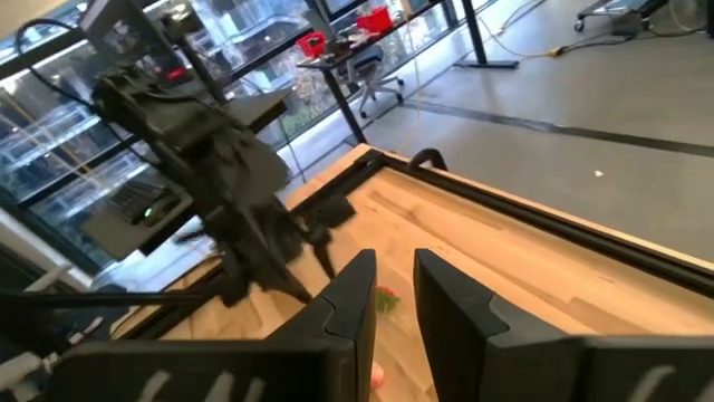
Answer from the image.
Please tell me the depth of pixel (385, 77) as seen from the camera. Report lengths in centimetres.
367.1 cm
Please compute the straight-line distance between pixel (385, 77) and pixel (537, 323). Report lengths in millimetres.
3835 mm
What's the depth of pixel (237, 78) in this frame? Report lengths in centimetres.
344.0 cm
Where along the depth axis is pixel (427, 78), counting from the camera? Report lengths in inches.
142.9 in
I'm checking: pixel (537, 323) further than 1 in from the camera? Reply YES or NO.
YES
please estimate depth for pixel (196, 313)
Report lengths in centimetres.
74.3 cm
